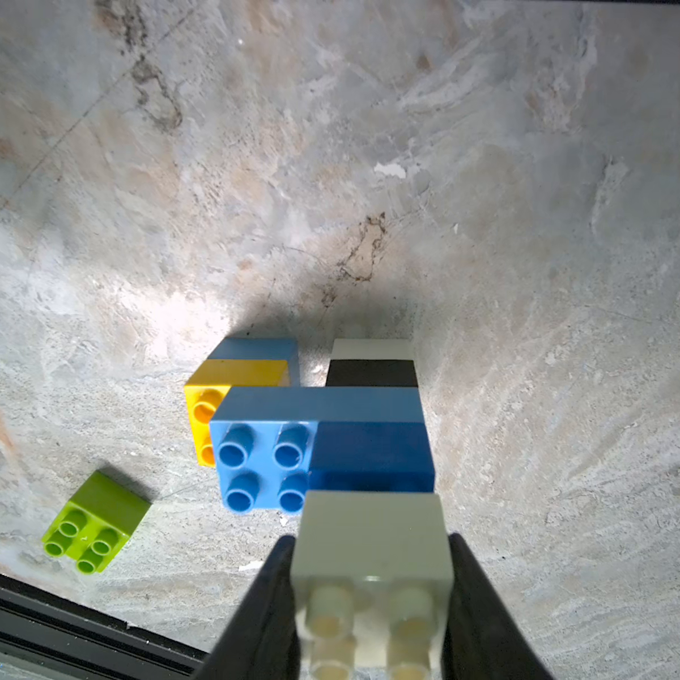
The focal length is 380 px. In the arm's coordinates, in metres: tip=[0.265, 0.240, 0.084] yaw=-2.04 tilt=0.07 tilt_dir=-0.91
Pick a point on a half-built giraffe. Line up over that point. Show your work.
Half-built giraffe: pixel (315, 435)
Where the gripper would land: (366, 553)
Offset right in the image ≈ -0.014 m
Offset up in the image ≈ 0.020 m
Image right, in the arm's axes = (cos(yaw), sin(yaw)) = (cos(-2.04), sin(-2.04)) = (-0.452, -0.892)
Image up, in the arm's axes = (-sin(yaw), cos(yaw)) = (0.892, -0.452)
Move = offset right × image right + offset up × image up = -0.014 × (-0.452, -0.892) + 0.020 × (0.892, -0.452) = (0.024, 0.003) m
New position = tip + move = (0.265, 0.240) + (0.024, 0.003) = (0.289, 0.243) m
Distance to move = √(0.024² + 0.003²) = 0.024 m
Lined up before moving (within 0.02 m)? 0.024 ≥ 0.02, so no
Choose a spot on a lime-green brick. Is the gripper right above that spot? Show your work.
Lime-green brick: pixel (95, 525)
Where the gripper would land: (366, 553)
Offset right in the image ≈ -0.128 m
Offset up in the image ≈ -0.067 m (measured parallel to the ground, though from here the point appears above the landing spot)
Image right, in the arm's axes = (cos(yaw), sin(yaw)) = (cos(-2.04), sin(-2.04)) = (-0.452, -0.892)
Image up, in the arm's axes = (-sin(yaw), cos(yaw)) = (0.892, -0.452)
Move = offset right × image right + offset up × image up = -0.128 × (-0.452, -0.892) + (-0.067) × (0.892, -0.452) = (-0.002, 0.144) m
New position = tip + move = (0.265, 0.240) + (-0.002, 0.144) = (0.263, 0.384) m
Distance to move = √((-0.002)² + 0.144²) = 0.144 m
Lined up (within 0.02 m)? 0.144 ≥ 0.02, so no
